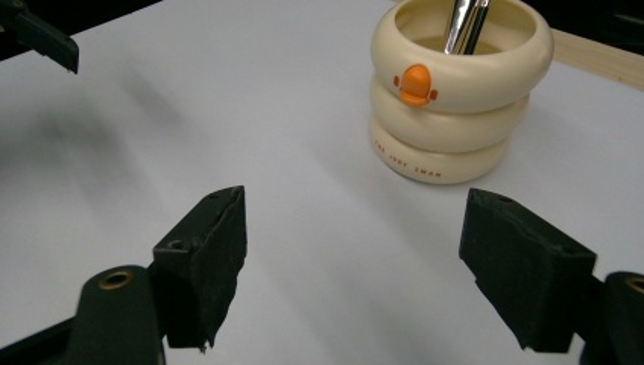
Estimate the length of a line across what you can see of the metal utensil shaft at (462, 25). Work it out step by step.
Actual span ≈ 1.9 cm
Endpoints: (449, 22), (480, 30)
Span in the image = √((480 − 449)² + (30 − 22)²) = 32 px
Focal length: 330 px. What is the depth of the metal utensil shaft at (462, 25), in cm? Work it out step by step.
Depth = focal length × actual span / span in the image = 330 × 1.9 / 32 = 19.6 cm
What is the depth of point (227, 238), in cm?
8.3
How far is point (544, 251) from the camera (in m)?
0.07
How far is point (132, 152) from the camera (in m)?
0.29
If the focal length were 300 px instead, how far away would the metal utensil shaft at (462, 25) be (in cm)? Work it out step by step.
Depth = focal length × actual span / span in the image = 300 × 1.9 / 32 = 17.8 cm
